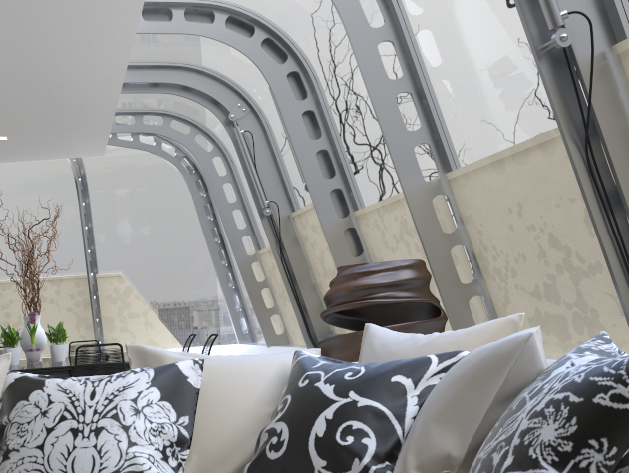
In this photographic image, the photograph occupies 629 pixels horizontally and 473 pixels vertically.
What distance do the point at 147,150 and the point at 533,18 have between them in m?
7.18

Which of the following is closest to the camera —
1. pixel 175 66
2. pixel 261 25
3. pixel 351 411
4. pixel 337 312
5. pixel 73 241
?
pixel 351 411

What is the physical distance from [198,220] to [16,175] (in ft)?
7.44

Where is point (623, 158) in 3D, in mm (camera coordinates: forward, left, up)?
(3338, -1133, 285)

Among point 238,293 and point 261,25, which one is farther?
point 238,293

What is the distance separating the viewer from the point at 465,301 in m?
4.88

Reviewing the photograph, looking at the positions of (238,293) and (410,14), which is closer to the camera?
(410,14)

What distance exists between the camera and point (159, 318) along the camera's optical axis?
36.4ft

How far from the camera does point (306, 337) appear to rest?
25.5 ft

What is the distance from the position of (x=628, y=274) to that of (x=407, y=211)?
7.28 ft

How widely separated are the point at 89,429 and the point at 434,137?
319cm

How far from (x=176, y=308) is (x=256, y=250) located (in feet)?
7.37

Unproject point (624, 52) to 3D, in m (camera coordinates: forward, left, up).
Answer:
(3.30, -1.12, 0.66)

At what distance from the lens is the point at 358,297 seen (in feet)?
12.7

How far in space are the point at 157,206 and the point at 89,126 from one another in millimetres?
2808

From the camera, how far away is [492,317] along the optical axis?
491 centimetres

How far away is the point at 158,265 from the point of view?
1098 cm

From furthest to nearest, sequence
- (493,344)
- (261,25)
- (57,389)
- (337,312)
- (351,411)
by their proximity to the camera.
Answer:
(261,25) → (337,312) → (57,389) → (351,411) → (493,344)

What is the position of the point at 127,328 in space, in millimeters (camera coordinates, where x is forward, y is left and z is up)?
(11040, 2372, -1166)

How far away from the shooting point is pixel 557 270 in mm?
4175

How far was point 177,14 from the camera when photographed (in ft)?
20.3

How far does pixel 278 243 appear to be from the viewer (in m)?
7.80

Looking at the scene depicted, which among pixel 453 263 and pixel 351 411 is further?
pixel 453 263
